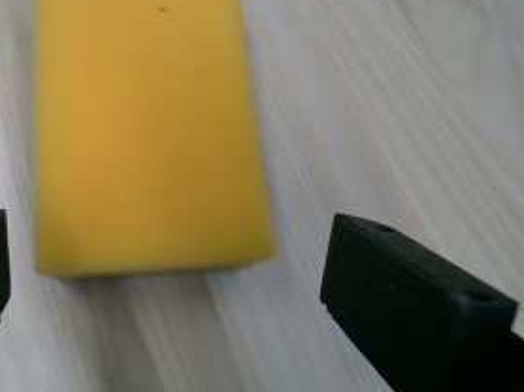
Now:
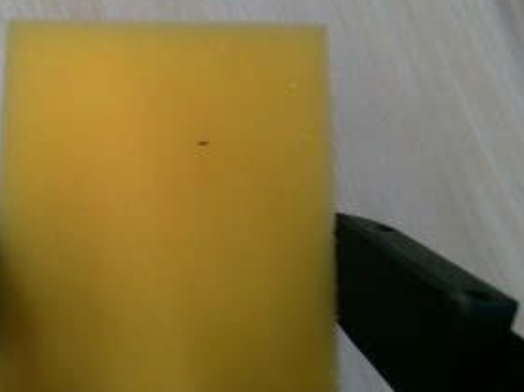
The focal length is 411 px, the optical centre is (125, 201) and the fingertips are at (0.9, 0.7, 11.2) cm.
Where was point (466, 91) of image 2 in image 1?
[340, 4]
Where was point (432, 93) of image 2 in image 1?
[318, 6]
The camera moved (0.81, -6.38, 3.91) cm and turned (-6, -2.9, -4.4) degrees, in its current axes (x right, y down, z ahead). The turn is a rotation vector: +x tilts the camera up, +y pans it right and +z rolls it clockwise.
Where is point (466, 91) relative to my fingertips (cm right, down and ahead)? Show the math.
Match in image 1: (340, 4)
Lens distortion: small
Without the rotation = (340, 4) rotated by (6, 2.9, 4.4) degrees = (398, -39)
Disparity in y = -39 − 91 = -130 px
Pixels from centre = -39 − 201 = -240 px
Depth = (focal length × move down − pixels from centre × move ahead) / disparity = (411 × (-6.38) − (-240) × 3.91) / (-130) = (-2622.18 − (-938.4)) / (-130) = -1683.78 / (-130) = 13.0 cm
Right of the camera = (x − centre x) × depth / focal length = (466 − 125) × 13.0 / 411 = 10.8 cm
Down from the camera = (y − centre y) × depth / focal length = (91 − 201) × 13.0 / 411 = -3.5 cm
From the fingertips = (right, down, depth) − fingertips = (10.8, -3.5, 13.0) − (0.9, 0.7, 11.2) = (9.9, -4.2, 1.8) cm
Would the fingertips close on that exact spot? no
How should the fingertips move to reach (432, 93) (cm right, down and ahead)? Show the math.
Match in image 1: (318, 6)
Lens distortion: small
Without the rotation = (318, 6) rotated by (6, 2.9, 4.4) degrees = (374, -38)
Disparity in y = -38 − 93 = -131 px
Pixels from centre = -38 − 201 = -239 px
Depth = (focal length × move down − pixels from centre × move ahead) / disparity = (411 × (-6.38) − (-239) × 3.91) / (-131) = (-2622.18 − (-934.49)) / (-131) = -1687.69 / (-131) = 12.9 cm
Right of the camera = (x − centre x) × depth / focal length = (432 − 125) × 12.9 / 411 = 9.6 cm
Down from the camera = (y − centre y) × depth / focal length = (93 − 201) × 12.9 / 411 = -3.4 cm
From the fingertips = (right, down, depth) − fingertips = (9.6, -3.4, 12.9) − (0.9, 0.7, 11.2) = (8.7, -4.1, 1.7) cm
Would the fingertips close on that exact spot? no
